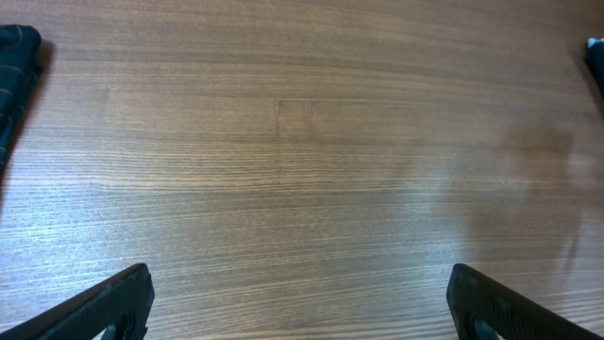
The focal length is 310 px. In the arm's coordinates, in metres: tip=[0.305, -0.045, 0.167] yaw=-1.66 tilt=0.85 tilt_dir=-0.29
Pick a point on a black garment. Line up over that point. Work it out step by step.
Black garment: at (20, 37)
Going straight down, the gripper lands at: (254, 286)
Error right in the picture ~ -0.219 m
Error up in the picture ~ 0.202 m
Picture right, in the arm's axes = (cos(yaw), sin(yaw)) = (cos(-1.66), sin(-1.66)) = (-0.089, -0.996)
Picture up, in the arm's axes = (-sin(yaw), cos(yaw)) = (0.996, -0.089)
Move = error right * picture right + error up * picture up = -0.219 * (-0.089, -0.996) + 0.202 * (0.996, -0.089) = (0.221, 0.200) m
Goal = tip + move = (0.305, -0.045) + (0.221, 0.200) = (0.526, 0.155) m
Length of the move = sqrt(0.221**2 + 0.200**2) = 0.298 m
Lined up before moving (within 0.02 m)? 0.298 >= 0.02, so no
